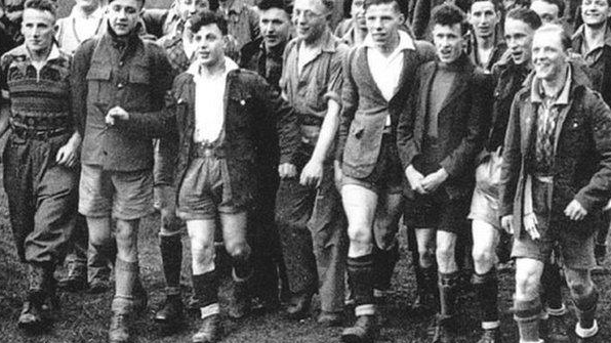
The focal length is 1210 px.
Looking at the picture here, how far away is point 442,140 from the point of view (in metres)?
7.55

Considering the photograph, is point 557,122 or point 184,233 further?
point 184,233

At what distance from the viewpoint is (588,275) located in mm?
7101

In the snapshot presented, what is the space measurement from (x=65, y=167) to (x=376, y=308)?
7.57ft

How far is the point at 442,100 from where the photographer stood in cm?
751

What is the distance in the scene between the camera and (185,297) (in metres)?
8.92

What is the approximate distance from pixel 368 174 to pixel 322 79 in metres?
0.84

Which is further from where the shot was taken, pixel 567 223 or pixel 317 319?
pixel 317 319

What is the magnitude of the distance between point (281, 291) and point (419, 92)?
7.05 feet

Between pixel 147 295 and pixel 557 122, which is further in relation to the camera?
pixel 147 295

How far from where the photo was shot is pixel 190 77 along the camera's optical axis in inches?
314

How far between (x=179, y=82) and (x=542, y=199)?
2556 millimetres

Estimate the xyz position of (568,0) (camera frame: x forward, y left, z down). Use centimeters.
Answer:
(1722, -378, -247)

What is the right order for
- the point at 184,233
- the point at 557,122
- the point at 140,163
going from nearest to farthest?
1. the point at 557,122
2. the point at 140,163
3. the point at 184,233

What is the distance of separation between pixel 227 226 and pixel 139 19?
1.53 m

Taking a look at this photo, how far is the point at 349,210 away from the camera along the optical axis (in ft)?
25.6

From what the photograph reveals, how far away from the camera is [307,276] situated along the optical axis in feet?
27.5

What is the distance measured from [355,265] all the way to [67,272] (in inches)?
105

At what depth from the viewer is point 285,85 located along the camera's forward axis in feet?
27.3

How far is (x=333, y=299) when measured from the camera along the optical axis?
8.19 metres

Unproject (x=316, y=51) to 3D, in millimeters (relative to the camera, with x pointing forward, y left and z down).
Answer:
(8222, -74, -815)

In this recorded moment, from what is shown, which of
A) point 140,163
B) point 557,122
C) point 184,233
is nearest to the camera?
point 557,122

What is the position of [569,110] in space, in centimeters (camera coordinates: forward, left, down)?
(685, -151, -35)
